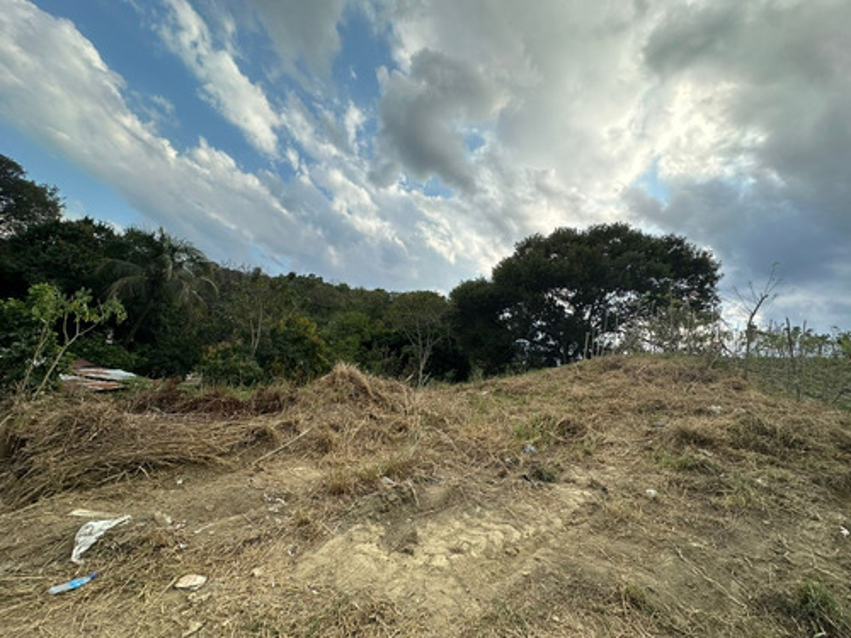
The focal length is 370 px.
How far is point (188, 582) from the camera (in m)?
1.611
